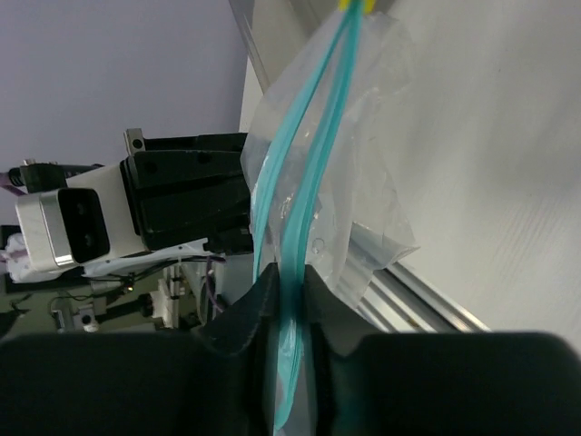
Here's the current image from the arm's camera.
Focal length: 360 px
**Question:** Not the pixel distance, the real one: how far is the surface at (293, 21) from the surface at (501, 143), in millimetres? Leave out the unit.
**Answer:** 405

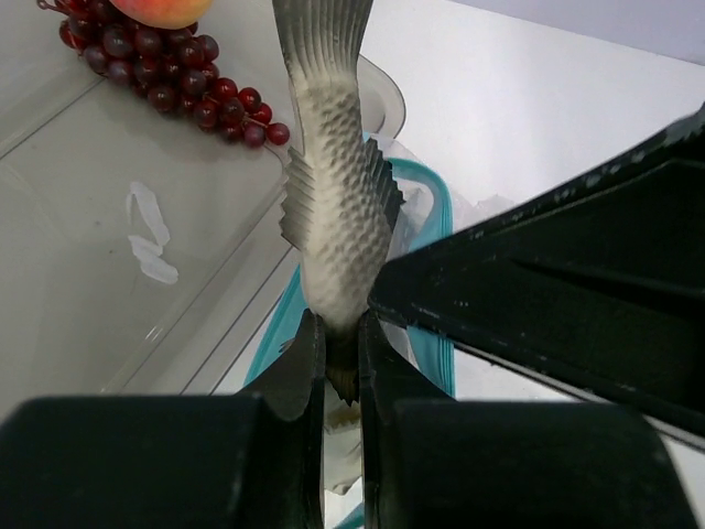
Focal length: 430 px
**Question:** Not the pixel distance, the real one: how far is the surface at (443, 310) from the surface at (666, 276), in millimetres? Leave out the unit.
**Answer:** 45

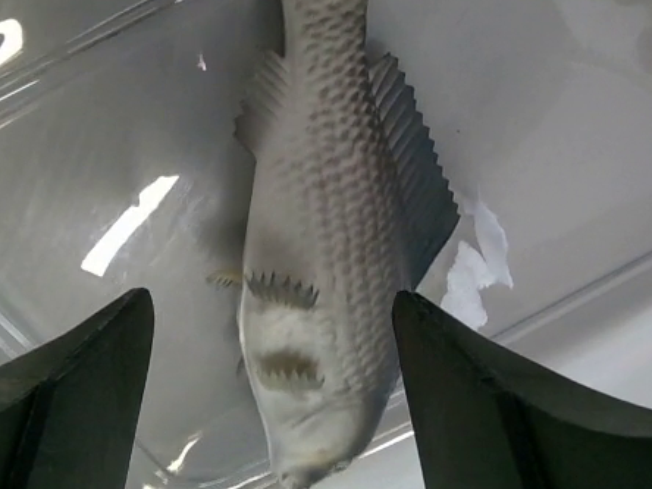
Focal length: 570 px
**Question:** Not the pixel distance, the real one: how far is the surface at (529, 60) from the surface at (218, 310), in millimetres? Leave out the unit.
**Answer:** 132

